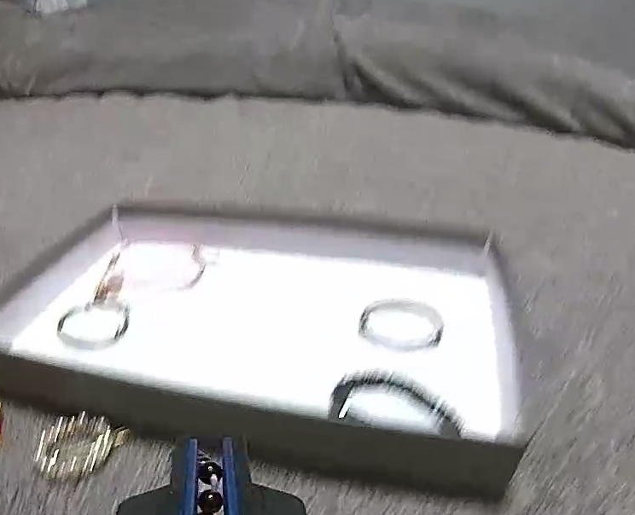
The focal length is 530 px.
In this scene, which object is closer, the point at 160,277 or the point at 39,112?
the point at 160,277

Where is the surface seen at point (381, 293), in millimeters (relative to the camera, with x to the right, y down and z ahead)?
(42, 23, 341)

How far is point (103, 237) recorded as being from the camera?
0.38m

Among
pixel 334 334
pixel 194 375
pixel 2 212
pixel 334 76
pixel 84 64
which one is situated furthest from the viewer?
pixel 84 64

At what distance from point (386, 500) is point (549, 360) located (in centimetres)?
14.2

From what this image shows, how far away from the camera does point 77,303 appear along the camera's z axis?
1.060 ft

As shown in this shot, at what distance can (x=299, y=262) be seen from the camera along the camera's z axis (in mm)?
376

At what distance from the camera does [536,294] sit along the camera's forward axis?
349 mm

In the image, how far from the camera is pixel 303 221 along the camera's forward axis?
375mm

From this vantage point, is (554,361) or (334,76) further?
(334,76)

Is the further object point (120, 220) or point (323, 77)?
point (323, 77)

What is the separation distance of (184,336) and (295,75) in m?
0.63

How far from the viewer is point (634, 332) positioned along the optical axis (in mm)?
309

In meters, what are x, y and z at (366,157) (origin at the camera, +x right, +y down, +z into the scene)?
(0.058, -0.113, 0.588)

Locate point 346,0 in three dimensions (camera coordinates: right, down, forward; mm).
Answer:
(106, -676, 1270)

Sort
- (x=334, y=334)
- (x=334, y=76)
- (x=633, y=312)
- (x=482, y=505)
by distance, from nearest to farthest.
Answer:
(x=482, y=505), (x=334, y=334), (x=633, y=312), (x=334, y=76)

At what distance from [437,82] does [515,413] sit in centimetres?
65.4

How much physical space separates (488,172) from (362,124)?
0.671ft

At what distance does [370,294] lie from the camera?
0.34m

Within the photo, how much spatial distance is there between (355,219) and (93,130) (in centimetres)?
51.9

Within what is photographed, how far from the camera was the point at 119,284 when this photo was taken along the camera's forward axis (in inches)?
13.55

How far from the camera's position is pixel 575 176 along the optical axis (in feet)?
1.89

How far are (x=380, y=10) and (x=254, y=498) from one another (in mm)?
1315
